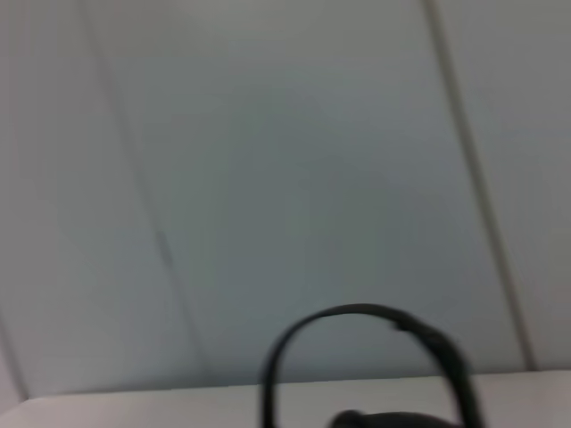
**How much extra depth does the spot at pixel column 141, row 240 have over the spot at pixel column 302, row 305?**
~92 millimetres

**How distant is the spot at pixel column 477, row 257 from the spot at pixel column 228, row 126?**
~284 millimetres

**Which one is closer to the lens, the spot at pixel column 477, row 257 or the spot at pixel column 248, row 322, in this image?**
the spot at pixel column 477, row 257

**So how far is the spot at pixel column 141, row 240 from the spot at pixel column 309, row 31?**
~338 millimetres

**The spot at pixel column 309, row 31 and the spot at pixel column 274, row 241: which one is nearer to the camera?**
the spot at pixel column 309, row 31

